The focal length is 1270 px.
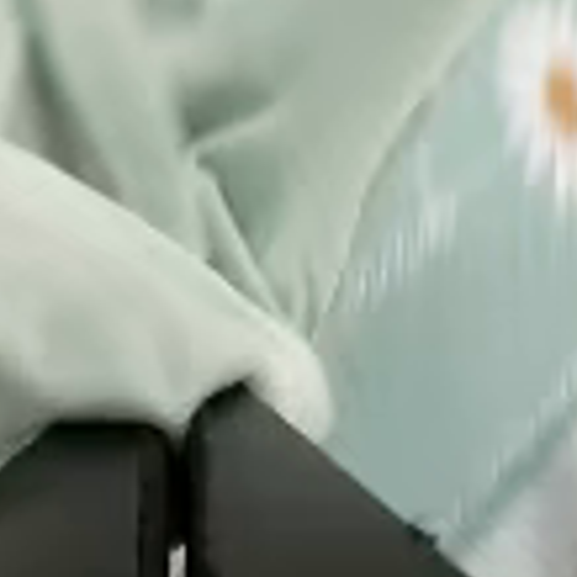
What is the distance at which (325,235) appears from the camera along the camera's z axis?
23.19 inches

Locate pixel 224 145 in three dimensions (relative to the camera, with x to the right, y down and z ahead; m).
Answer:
(-0.028, -0.063, 0.557)

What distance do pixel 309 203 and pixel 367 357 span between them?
7.6 cm

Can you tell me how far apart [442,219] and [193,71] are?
16.5 cm

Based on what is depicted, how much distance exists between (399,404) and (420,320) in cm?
4.6

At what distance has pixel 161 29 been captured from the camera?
541 millimetres

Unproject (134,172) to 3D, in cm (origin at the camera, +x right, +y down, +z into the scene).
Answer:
(-6.2, -4.7, 51.4)

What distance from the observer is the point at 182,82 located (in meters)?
0.546

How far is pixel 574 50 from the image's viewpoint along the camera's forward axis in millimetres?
753

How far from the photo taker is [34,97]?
1.623 feet

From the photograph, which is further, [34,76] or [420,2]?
[420,2]

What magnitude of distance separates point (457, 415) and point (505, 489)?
0.045 m

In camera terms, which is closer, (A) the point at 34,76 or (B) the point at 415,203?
(A) the point at 34,76

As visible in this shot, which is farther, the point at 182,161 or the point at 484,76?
the point at 484,76

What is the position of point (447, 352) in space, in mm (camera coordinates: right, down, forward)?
(77, 31, 632)

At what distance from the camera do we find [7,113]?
19.02 inches

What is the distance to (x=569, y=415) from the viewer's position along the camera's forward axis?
26.83 inches

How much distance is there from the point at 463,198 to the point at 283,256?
136 millimetres

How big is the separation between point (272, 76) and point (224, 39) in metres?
0.032

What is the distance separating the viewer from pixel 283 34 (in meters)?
0.594

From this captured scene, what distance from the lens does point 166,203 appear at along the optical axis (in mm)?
520
